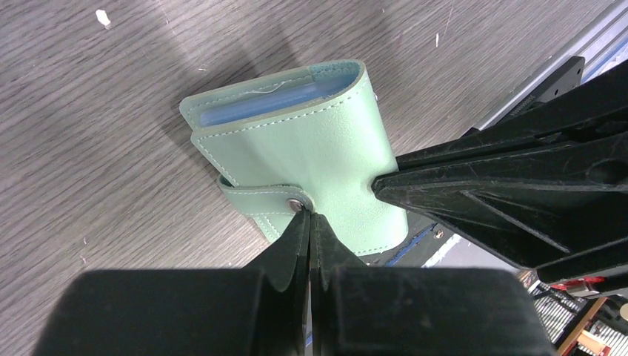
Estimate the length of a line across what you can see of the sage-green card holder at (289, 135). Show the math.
Actual size ≈ 7.8 cm
Edges: (222, 190), (389, 146)
Size in the image = √((389 - 222)² + (190 - 146)²) = 173 px
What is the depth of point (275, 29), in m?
0.147
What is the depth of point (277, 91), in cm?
12.3
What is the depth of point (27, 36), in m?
0.103
